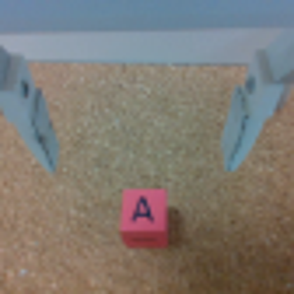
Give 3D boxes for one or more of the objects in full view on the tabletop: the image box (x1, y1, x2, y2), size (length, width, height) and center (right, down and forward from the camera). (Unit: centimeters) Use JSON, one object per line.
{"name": "pink letter cube", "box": [119, 189, 168, 248], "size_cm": [3.5, 3.5, 3.5], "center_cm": [-0.1, 5.8, 29.2]}

